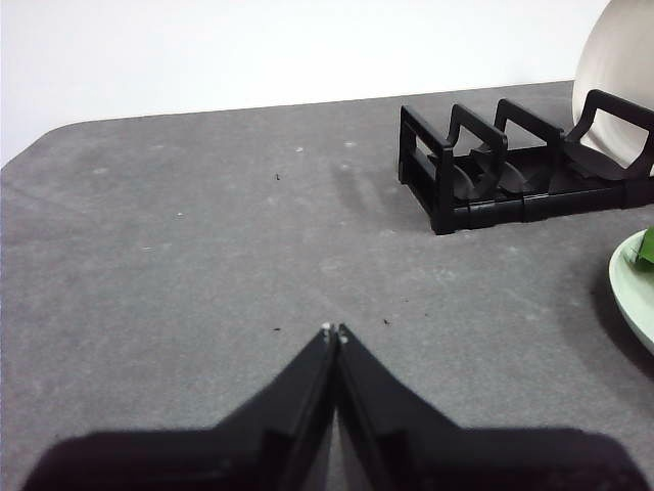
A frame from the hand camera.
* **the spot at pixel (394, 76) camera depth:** 0.735 m
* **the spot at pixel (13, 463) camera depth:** 0.232 m
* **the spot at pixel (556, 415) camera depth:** 0.242 m
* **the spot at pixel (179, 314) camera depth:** 0.320 m
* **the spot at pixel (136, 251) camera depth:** 0.388 m
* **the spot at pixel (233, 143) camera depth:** 0.595 m
